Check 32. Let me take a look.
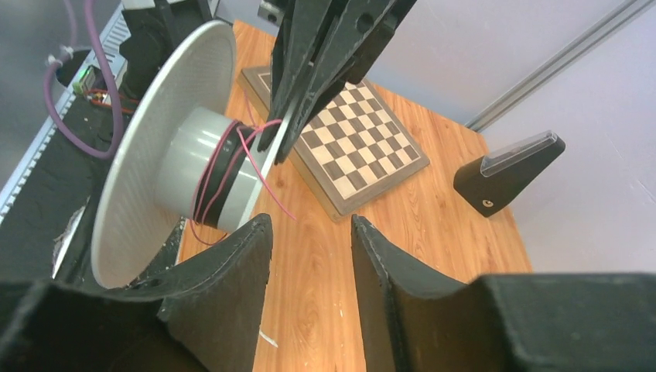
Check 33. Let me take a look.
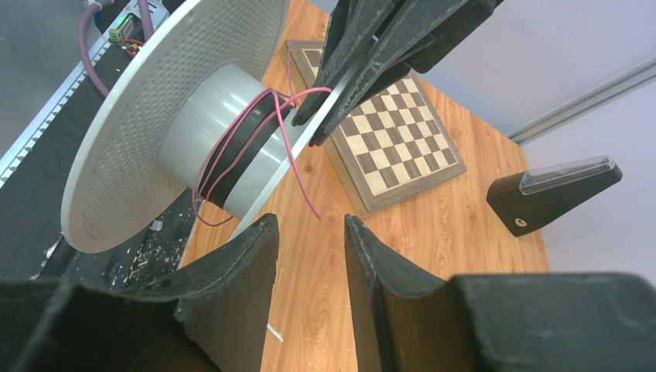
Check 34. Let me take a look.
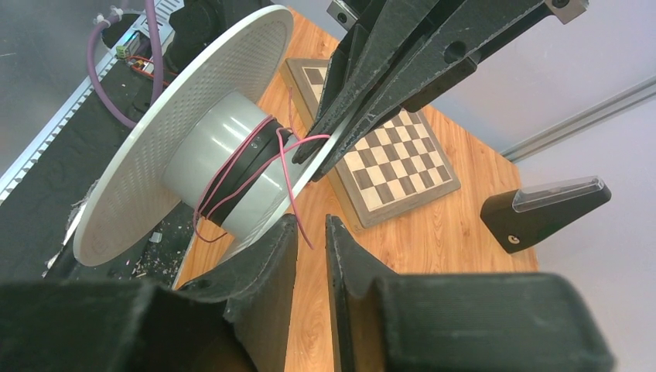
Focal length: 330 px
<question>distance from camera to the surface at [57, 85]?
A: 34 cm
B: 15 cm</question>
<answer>A</answer>
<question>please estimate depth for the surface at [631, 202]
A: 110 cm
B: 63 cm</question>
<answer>B</answer>
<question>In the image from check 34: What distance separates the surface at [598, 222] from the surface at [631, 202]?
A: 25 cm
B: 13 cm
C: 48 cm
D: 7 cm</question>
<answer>D</answer>
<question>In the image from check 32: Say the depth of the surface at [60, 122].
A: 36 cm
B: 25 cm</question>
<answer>A</answer>
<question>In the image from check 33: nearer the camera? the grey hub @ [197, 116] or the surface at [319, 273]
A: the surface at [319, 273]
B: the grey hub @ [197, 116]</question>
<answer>B</answer>
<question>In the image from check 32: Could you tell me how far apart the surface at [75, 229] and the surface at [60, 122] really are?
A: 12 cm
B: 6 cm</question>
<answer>A</answer>
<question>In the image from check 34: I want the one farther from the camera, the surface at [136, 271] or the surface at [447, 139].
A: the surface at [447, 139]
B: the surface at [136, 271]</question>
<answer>A</answer>
